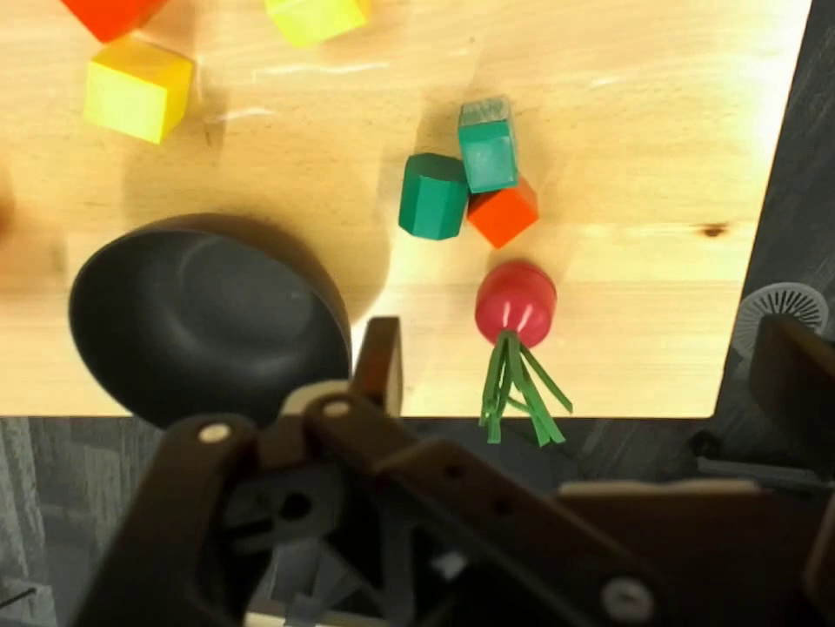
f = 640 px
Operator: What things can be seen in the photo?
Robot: Colored blocks, a black bowl and a toy radish
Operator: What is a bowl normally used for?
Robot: Holding food or other items
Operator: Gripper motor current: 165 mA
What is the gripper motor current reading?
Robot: 165 mA
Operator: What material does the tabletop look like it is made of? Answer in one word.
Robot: Wood
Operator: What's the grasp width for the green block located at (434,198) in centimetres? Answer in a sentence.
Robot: The green block located at (434,198) is roughly 4.1 cm across.
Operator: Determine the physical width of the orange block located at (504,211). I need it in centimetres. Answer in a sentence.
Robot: Edge to edge, the orange block located at (504,211) spans 4.2 cm.
